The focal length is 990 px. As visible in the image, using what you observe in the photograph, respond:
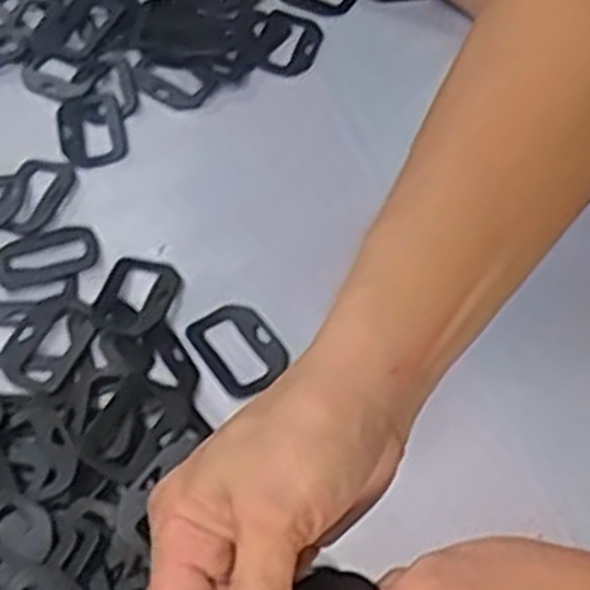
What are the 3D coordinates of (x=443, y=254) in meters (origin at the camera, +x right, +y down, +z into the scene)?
(0.051, -0.014, 0.337)

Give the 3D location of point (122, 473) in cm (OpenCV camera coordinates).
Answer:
(-8.7, 9.0, 49.9)

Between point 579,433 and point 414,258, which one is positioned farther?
point 579,433

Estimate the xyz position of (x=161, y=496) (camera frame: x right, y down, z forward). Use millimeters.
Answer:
(-43, 65, 317)

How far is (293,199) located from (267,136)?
0.208 feet

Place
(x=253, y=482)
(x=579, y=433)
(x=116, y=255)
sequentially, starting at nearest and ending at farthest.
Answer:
1. (x=253, y=482)
2. (x=579, y=433)
3. (x=116, y=255)

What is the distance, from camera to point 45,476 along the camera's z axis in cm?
50.6

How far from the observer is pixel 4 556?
18.53 inches

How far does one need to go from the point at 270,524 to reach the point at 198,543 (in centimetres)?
3.1

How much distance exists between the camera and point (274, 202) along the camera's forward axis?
635 millimetres

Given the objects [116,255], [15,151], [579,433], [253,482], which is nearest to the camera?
[253,482]

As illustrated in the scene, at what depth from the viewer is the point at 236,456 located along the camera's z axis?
0.986 ft

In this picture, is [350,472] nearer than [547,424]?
Yes

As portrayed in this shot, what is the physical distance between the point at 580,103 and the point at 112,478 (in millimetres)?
293

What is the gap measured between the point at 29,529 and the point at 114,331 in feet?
0.427

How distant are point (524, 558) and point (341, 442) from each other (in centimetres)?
6.5

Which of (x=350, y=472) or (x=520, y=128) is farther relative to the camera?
(x=520, y=128)

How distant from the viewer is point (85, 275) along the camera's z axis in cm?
59.9

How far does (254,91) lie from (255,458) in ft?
1.452

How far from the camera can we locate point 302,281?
1.915ft

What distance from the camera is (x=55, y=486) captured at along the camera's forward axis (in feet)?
1.626

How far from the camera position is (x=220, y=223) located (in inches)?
24.72

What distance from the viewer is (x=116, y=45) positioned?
2.379ft
